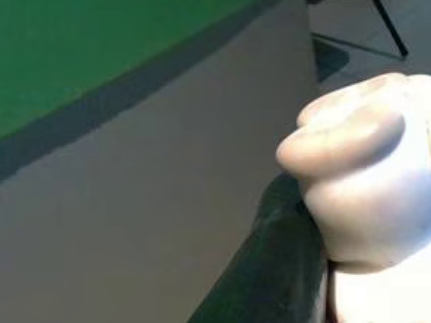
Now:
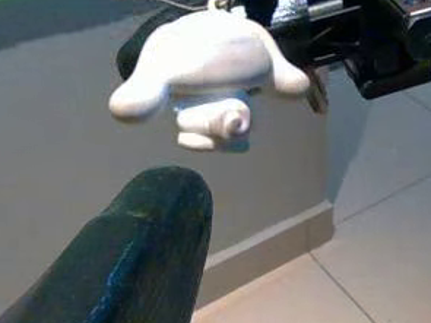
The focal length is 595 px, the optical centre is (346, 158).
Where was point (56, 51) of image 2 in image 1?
[58, 168]
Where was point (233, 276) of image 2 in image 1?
hidden
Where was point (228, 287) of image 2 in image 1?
out of view
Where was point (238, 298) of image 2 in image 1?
out of view
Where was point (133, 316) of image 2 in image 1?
on the gripper
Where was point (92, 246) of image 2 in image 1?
on the gripper
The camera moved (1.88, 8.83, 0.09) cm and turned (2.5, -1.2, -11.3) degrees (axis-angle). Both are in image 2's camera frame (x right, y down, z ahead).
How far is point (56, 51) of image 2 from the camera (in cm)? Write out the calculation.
Same point in image 1: (58, 168)
Lens distortion: small
With the camera's turn undone = (58, 168) rotated by (-2.5, 1.2, 11.3) degrees = (74, 139)
Disparity in y = 139 - 51 = 88 px
Pixels from centre = 139 - 158 = -19 px
Depth = (focal length * move down - pixels from centre * move ahead) / disparity = (595 * 8.83 - (-19) * 0.09) / 88 = (5253.85 - (-1.71)) / 88 = 5255.56 / 88 = 59.7 cm
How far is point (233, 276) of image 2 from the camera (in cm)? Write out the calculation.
Same point in image 1: hidden, so can't triangulate
Depth by eye ≈ 101.1 cm
